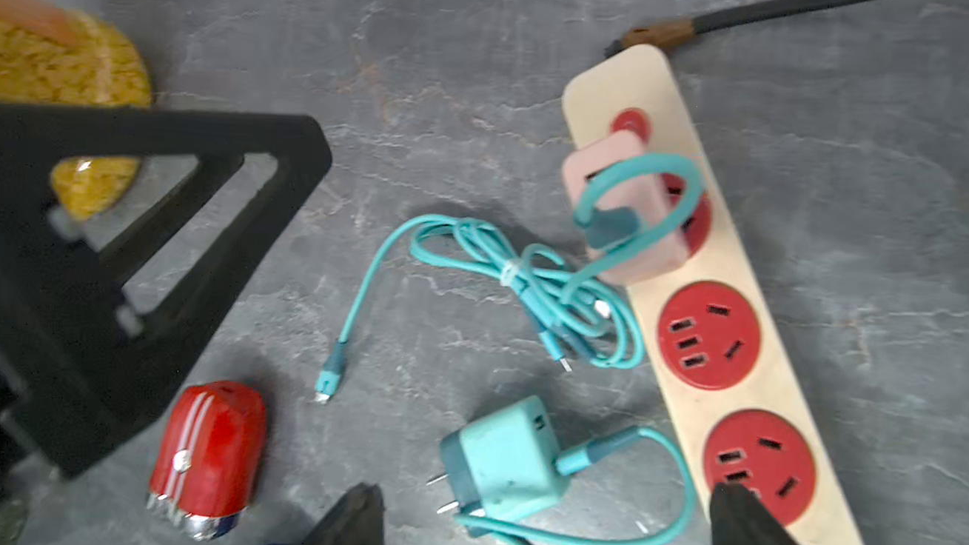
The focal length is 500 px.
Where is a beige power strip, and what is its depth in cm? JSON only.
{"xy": [632, 81], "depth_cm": 20.4}
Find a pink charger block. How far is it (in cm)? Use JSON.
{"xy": [642, 195], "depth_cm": 14.7}
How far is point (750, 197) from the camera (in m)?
0.21
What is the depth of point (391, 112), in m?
0.28
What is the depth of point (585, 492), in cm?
22.2
